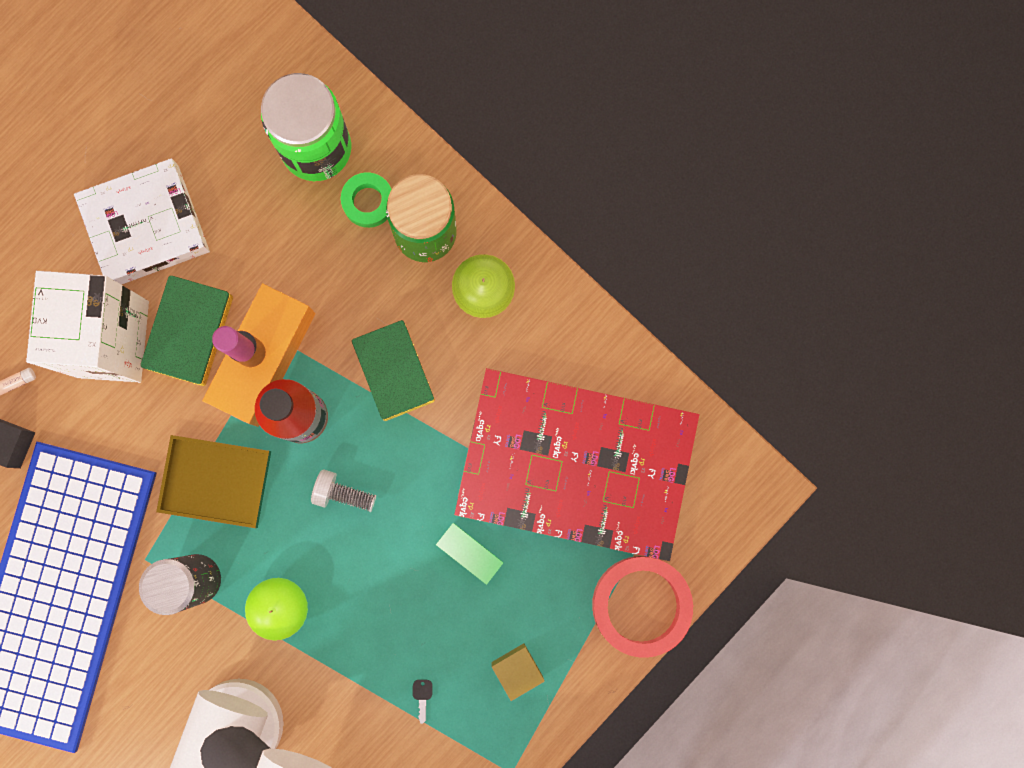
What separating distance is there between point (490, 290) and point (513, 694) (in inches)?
16.44

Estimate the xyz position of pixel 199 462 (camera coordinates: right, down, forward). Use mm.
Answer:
(-334, 84, 1360)

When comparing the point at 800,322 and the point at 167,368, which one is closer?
the point at 167,368

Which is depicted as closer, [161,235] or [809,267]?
[161,235]

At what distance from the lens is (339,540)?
53.49 inches

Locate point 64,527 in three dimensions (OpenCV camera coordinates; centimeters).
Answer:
(-47.1, 15.1, 133.9)

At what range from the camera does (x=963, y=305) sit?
2.297m

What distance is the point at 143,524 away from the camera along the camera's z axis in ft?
4.454

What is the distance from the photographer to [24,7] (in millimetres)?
1407

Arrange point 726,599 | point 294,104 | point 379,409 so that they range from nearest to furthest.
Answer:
point 294,104
point 379,409
point 726,599

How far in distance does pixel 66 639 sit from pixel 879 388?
1.495 metres

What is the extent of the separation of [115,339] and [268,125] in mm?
262

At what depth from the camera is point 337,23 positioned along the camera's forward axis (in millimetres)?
2322

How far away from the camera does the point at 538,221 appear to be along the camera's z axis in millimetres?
2295

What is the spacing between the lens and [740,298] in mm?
2290

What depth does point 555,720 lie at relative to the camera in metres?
1.347

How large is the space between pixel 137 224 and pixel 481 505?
18.61 inches
